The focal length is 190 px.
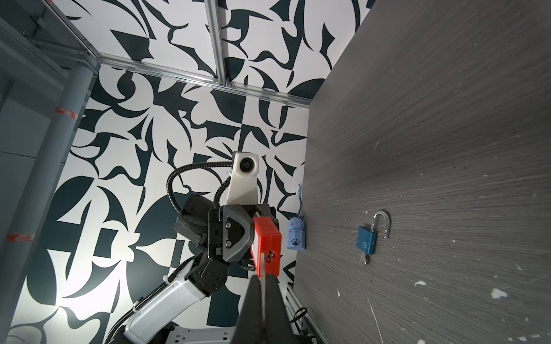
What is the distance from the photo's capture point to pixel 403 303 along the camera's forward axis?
25.3cm

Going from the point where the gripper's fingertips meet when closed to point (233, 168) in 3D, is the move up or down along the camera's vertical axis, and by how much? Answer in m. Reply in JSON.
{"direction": "up", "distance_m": 0.058}

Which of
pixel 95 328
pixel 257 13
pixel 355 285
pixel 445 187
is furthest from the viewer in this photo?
pixel 95 328

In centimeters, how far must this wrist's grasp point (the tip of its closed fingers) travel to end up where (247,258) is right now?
16.9

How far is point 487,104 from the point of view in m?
0.195

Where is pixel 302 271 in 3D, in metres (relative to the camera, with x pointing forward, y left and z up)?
(0.627, -0.129, -0.298)

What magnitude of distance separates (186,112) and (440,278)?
90.7 cm

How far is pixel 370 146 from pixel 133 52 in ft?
3.121

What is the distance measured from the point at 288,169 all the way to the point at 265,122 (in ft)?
0.754

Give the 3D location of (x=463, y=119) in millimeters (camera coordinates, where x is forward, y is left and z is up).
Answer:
(215, -224, 57)

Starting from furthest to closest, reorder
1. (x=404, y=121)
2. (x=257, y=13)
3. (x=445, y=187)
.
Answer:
(x=257, y=13), (x=404, y=121), (x=445, y=187)

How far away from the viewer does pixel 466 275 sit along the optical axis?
0.190 meters

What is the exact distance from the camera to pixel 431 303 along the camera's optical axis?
218mm

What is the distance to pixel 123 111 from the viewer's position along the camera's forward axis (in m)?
0.817

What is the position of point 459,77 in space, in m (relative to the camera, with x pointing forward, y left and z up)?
(0.227, -0.231, 0.108)

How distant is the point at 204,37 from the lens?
26.38 inches

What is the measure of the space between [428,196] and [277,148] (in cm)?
65.9

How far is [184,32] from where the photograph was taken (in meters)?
0.669

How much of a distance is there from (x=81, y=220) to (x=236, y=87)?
0.784 m

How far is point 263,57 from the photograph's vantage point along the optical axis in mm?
715

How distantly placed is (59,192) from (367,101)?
3.490 feet

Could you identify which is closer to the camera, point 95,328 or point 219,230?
point 219,230

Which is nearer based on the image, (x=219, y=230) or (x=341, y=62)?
(x=219, y=230)

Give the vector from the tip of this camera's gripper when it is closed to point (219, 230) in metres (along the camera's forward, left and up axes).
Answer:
(0.164, 0.057, -0.020)

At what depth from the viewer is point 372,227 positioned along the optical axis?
32.3 cm

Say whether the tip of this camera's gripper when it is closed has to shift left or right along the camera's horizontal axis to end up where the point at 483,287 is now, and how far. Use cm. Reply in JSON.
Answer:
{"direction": "right", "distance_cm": 20.2}

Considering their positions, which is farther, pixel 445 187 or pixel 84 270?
pixel 84 270
